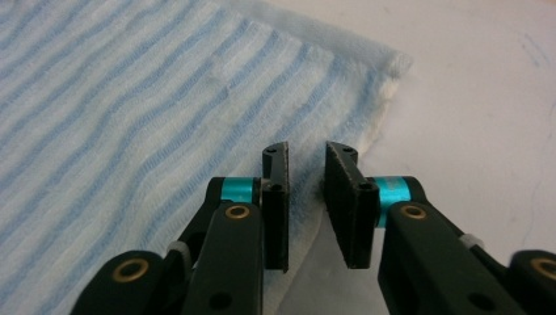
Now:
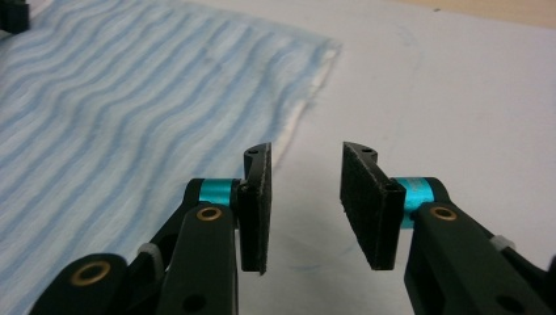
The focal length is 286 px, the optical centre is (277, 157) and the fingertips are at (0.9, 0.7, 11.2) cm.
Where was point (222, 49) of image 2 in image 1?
[233, 64]
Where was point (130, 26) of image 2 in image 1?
[116, 13]
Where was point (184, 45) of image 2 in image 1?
[182, 50]
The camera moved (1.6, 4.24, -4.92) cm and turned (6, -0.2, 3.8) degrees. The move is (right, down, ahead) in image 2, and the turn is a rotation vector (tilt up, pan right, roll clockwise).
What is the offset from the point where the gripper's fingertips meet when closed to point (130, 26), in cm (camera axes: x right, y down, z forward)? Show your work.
In image 1: (116, 13)
Lens distortion: small
Corrected for the turn = (116, 13) rotated by (-6, 0.2, -3.8) degrees = (116, 59)
Disparity in y = 59 − 26 = 33 px
Pixels from centre = 59 − 157 = -98 px
Depth = (focal length × move down − pixels from centre × move ahead) ÷ disparity = (286 × 4.24 − (-98) × (-4.92)) ÷ 33 = (1212.64 − 482.16) ÷ 33 = 730.48 ÷ 33 = 22.1 cm
Right of the camera ≈ -11.5 cm
Down from the camera ≈ -10.2 cm
From the fingertips = (right, down, depth) − fingertips = (-11.5, -10.2, 22.1) − (0.9, 0.7, 11.2) = (-12.4, -10.9, 10.9) cm
Would closing now pinch that exact spot? no
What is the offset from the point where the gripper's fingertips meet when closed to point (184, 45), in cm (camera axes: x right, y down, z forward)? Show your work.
In image 1: (182, 50)
Lens distortion: small
Corrected for the turn = (182, 50) rotated by (-6, 0.2, -3.8) degrees = (180, 89)
Disparity in y = 89 − 45 = 44 px
Pixels from centre = 89 − 157 = -68 px
Depth = (focal length × move down − pixels from centre × move ahead) ÷ disparity = (286 × 4.24 − (-68) × (-4.92)) ÷ 44 = (1212.64 − 334.56) ÷ 44 = 878.08 ÷ 44 = 20.0 cm
Right of the camera = (x − centre x) × depth ÷ focal length = (184 − 277) × 20.0 ÷ 286 = -6.5 cm
Down from the camera = (y − centre y) × depth ÷ focal length = (45 − 157) × 20.0 ÷ 286 = -7.8 cm
From the fingertips = (right, down, depth) − fingertips = (-6.5, -7.8, 20.0) − (0.9, 0.7, 11.2) = (-7.4, -8.5, 8.8) cm
Would closing now pinch that exact spot? no
